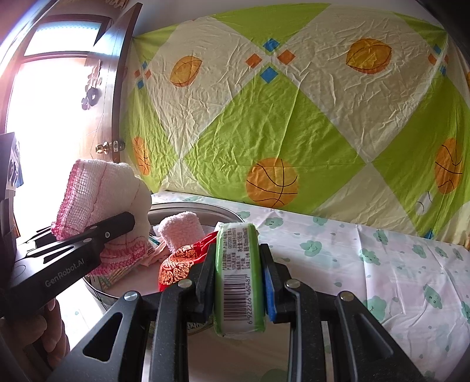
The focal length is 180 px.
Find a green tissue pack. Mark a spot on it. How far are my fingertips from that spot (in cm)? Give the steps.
Where the fingertips would meet: pixel (238, 252), depth ≈ 12.9 cm
Green tissue pack: pixel (238, 279), depth ≈ 8.6 cm
Forward = object depth − fingertip depth = 8.6 − 12.9 = -4.3 cm
Right of the fingertips ≈ 0.0 cm
Down from the fingertips ≈ 0.3 cm
Straight-line distance = √(forward² + right² + down²) = √((-4.3)² + 0.0² + 0.3²) = 4.3 cm
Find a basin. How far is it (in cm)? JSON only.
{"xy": [206, 209], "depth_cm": 35.8}
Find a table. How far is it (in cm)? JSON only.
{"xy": [382, 264], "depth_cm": 24.1}
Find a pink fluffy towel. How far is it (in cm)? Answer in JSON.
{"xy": [182, 229], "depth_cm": 27.1}
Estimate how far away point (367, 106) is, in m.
0.298
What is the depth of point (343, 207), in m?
0.423
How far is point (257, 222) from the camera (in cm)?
44.1
